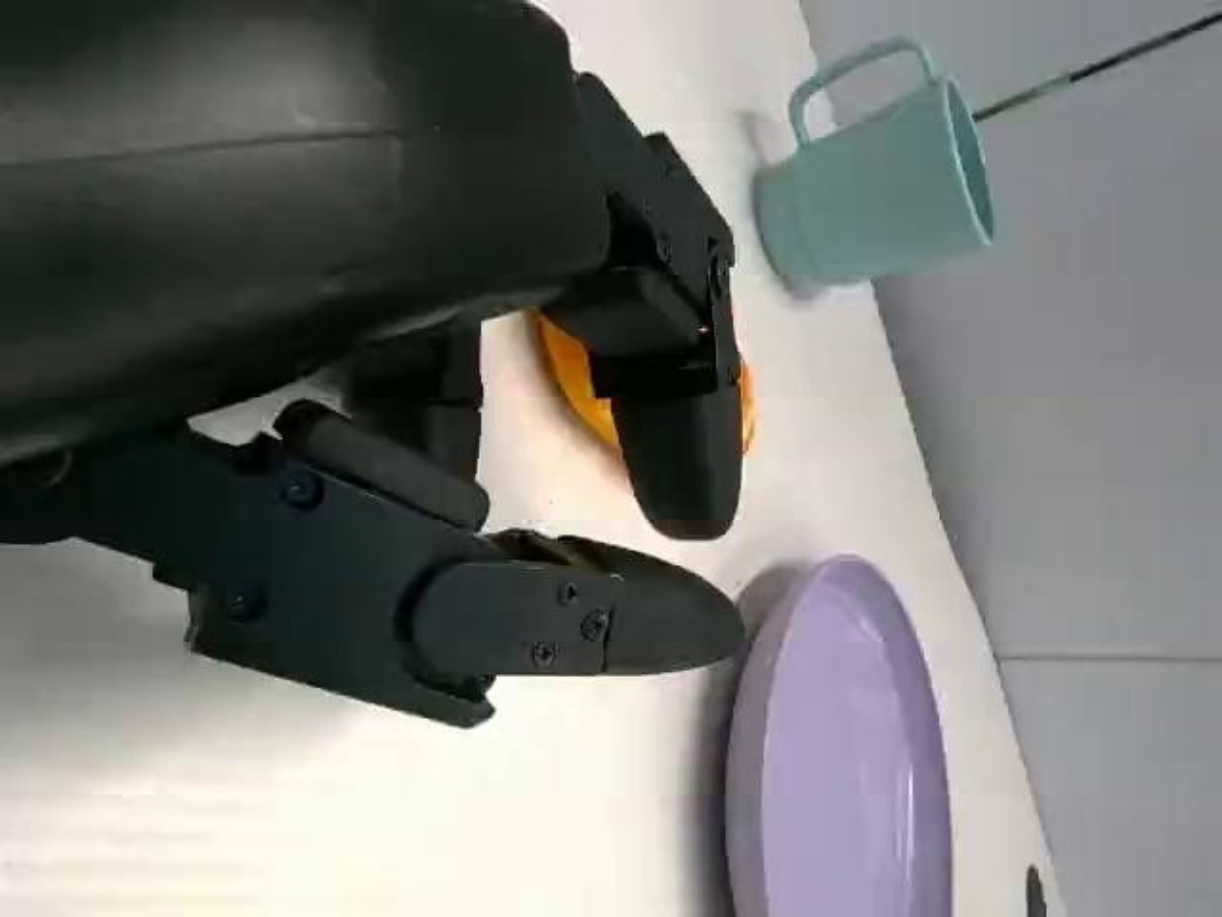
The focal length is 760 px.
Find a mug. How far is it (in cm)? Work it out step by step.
Location: (875, 199)
Edges: (756, 196), (977, 134)
Apparent size = √((977 − 756)² + (196 − 134)²) = 230 px
True size ≈ 10.5 cm
Distance = focal length × true size / apparent size = 760 × 10.5 / 230 = 34.7 cm
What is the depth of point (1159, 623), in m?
0.510
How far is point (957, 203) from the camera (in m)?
0.304
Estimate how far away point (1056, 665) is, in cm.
56.3
